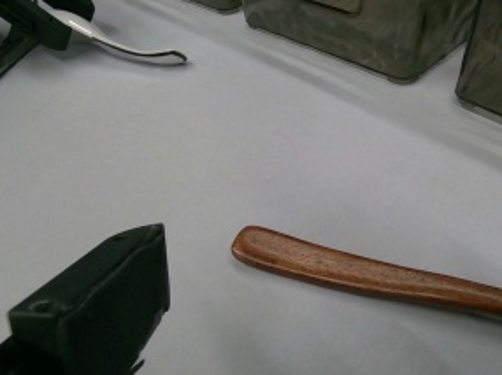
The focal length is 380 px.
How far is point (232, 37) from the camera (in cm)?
27.9
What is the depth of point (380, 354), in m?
0.12
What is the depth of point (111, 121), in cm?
22.4
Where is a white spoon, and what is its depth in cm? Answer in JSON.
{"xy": [167, 56], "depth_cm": 27.0}
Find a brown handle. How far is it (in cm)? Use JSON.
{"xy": [274, 251], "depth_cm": 14.5}
